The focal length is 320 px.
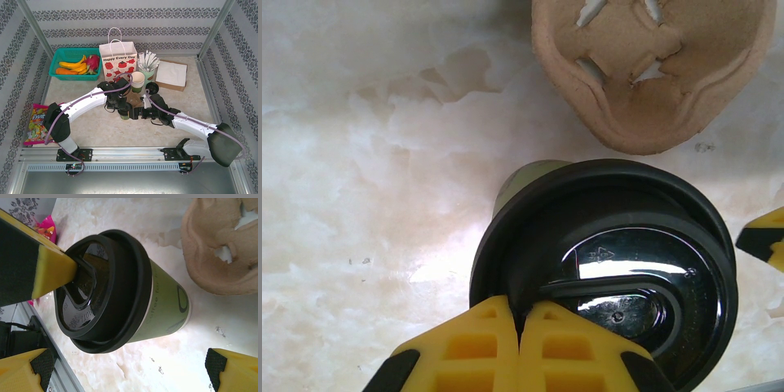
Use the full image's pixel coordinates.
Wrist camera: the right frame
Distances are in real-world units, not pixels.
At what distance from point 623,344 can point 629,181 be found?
0.153 feet

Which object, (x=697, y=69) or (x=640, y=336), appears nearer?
(x=640, y=336)

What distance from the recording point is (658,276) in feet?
0.304

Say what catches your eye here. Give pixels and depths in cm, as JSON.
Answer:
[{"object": "desk", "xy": [360, 204], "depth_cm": 19.4}]

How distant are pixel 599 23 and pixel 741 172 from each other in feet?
0.466

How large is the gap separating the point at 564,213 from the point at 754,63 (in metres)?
0.141

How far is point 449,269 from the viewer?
0.212 metres

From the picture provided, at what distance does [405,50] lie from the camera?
17.5cm

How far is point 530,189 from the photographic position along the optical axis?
92mm

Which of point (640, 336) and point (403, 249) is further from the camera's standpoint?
point (403, 249)

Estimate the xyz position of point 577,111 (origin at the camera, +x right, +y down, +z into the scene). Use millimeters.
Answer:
(29, -41, 153)

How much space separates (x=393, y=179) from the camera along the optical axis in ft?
0.631

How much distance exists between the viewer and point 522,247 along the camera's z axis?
0.292 feet

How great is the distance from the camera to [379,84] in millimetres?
178

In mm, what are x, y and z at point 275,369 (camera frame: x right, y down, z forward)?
(-163, 115, 215)

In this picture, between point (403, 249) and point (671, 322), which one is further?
point (403, 249)

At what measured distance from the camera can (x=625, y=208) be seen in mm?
84

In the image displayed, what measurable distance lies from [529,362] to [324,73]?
0.604 feet
